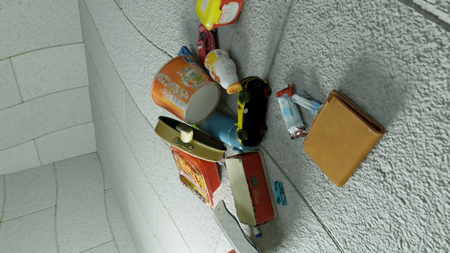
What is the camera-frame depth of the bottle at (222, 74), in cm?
74.8
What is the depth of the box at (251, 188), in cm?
76.3
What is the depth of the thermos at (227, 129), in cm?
80.9
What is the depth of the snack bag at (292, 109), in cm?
60.9
